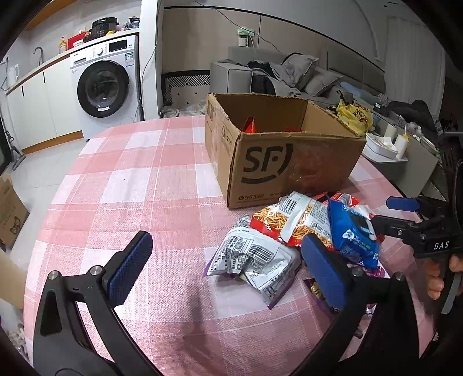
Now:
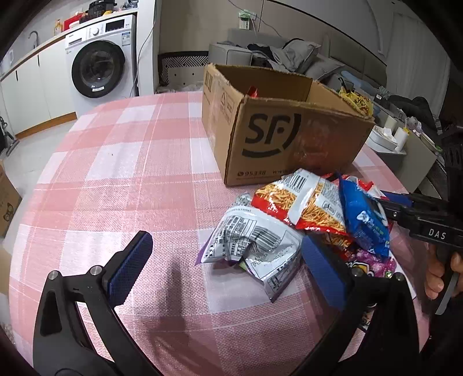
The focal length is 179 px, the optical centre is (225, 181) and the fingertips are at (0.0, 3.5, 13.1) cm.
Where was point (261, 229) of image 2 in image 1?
[257, 246]
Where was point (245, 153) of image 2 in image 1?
[244, 180]
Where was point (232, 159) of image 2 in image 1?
[233, 186]
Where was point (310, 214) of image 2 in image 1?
[300, 233]
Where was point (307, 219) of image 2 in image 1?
[297, 237]
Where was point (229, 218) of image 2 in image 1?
[230, 238]
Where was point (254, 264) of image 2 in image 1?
[253, 276]
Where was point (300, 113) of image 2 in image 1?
[292, 143]
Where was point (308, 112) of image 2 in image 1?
[299, 141]
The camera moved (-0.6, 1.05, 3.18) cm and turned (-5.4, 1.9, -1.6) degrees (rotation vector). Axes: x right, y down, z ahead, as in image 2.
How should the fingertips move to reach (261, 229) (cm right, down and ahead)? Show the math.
In image 1: (257, 246)
Lens distortion: small
With the camera's turn undone = (257, 246) rotated by (5.4, -1.9, 1.6) degrees = (249, 228)
Parallax in x = 249 - 261 = -12 px
Pixels from centre = 249 - 225 = 24 px
Depth = (focal length * move right - pixels from centre * move ahead) / parallax = (179 * (-0.6) - 24 * 3.18) / (-12) = (-107.4 - 76.32) / (-12) = -183.72 / (-12) = 15.3 cm
Right of the camera ~ 3.2 cm
Down from the camera ~ 4.2 cm
Offset = (right, down, depth) - fingertips = (3.2, 4.2, 15.3) - (0.0, 3.5, 13.1) = (3.2, 0.7, 2.2) cm
Between the fingers? no
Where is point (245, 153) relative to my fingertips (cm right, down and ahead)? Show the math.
In image 1: (244, 180)
Lens distortion: small
With the camera's turn undone = (244, 180) rotated by (5.4, -1.9, 1.6) degrees = (238, 164)
Parallax in y = 164 - 153 = 11 px
Pixels from centre = 164 - 181 = -17 px
Depth = (focal length * move down - pixels from centre * move ahead) / parallax = (179 * 1.05 - (-17) * 3.18) / 11 = (187.95 - (-54.06)) / 11 = 242.01 / 11 = 22.0 cm
Right of the camera = (x - centre x) * depth / focal length = (245 - 225) * 22.0 / 179 = 2.5 cm
Down from the camera = (y - centre y) * depth / focal length = (153 - 181) * 22.0 / 179 = -3.4 cm
Offset = (right, down, depth) - fingertips = (2.5, -3.4, 22.0) - (0.0, 3.5, 13.1) = (2.5, -6.9, 8.9) cm
Between the fingers? no
